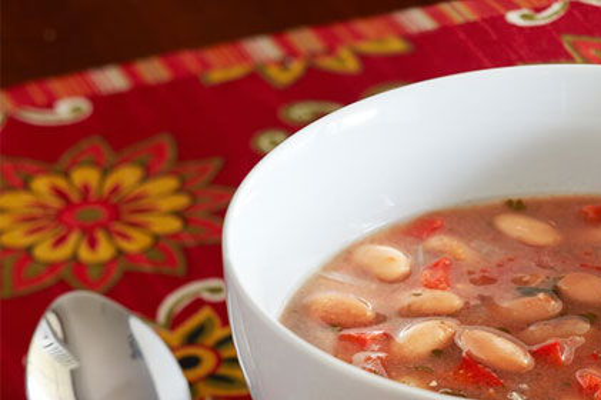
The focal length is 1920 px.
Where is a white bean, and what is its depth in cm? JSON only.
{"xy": [494, 350], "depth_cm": 38.6}
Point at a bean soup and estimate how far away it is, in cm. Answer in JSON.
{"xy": [568, 303], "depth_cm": 40.9}
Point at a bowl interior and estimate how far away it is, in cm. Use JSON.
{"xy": [567, 157], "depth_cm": 45.2}
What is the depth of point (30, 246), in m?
0.510
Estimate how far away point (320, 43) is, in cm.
59.0
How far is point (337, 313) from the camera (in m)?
0.406
